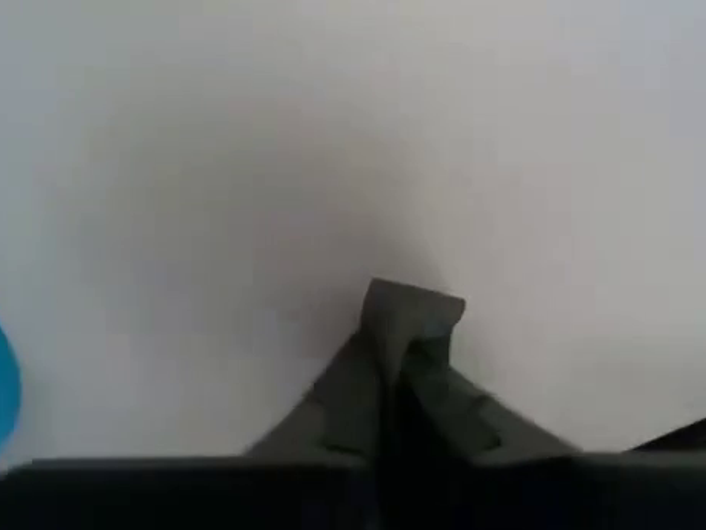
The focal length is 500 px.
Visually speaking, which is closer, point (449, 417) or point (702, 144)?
point (449, 417)

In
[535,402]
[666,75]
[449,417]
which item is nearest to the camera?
[449,417]

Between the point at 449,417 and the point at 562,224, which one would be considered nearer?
the point at 449,417

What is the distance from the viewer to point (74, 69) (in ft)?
0.288

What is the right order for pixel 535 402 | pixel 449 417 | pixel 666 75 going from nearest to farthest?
pixel 449 417 → pixel 666 75 → pixel 535 402

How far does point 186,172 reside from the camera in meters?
0.095

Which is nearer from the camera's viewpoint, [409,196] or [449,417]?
[449,417]

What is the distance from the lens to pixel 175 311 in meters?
0.106

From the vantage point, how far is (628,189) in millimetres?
100

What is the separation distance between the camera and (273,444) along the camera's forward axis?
0.060 meters

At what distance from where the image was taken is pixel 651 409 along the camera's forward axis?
11.9 centimetres

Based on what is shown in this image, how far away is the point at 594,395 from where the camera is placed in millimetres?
117

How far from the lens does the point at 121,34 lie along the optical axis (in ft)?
0.283

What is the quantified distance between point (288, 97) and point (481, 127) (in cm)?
3.6

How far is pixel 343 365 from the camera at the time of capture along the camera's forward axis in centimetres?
8.7

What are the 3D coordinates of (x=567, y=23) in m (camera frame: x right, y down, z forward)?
(0.038, -0.042, 0.088)

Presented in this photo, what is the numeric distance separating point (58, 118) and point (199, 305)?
0.148 ft

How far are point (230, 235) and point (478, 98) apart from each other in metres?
0.054

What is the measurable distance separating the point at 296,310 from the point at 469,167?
0.150 ft

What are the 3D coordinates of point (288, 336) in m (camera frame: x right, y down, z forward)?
(-0.014, 0.016, 0.109)

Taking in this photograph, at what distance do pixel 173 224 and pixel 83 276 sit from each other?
0.024 m

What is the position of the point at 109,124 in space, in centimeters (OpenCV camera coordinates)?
(-4.6, -2.6, 9.2)
